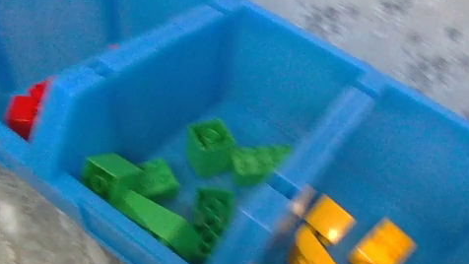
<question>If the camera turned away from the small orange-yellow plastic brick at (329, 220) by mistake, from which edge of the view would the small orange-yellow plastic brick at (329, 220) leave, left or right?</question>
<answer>right</answer>
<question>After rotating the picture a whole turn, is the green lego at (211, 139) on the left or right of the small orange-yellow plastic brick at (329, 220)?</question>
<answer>left</answer>
